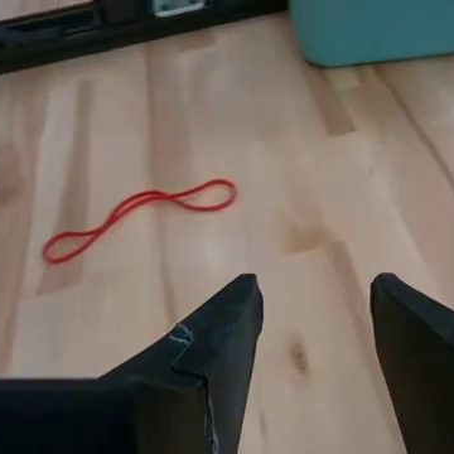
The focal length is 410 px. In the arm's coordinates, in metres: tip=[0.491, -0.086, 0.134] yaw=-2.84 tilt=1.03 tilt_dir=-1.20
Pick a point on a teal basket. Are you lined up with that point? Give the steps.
Teal basket: at (353, 32)
Going straight down, the gripper lands at: (330, 416)
Offset right in the picture ≈ 0.039 m
Offset up in the picture ≈ 0.287 m
Picture right, in the arm's axes = (cos(yaw), sin(yaw)) = (cos(-2.84), sin(-2.84)) = (-0.955, -0.297)
Picture up, in the arm's axes = (-sin(yaw), cos(yaw)) = (0.297, -0.955)
Move = offset right · picture right + offset up · picture up = 0.039 · (-0.955, -0.297) + 0.287 · (0.297, -0.955) = (0.048, -0.286) m
Goal = tip + move = (0.491, -0.086) + (0.048, -0.286) = (0.539, -0.372) m
Length of the move = √(0.048² + (-0.286)²) = 0.290 m
Lined up (within 0.02 m)? 0.290 ≥ 0.02, so no
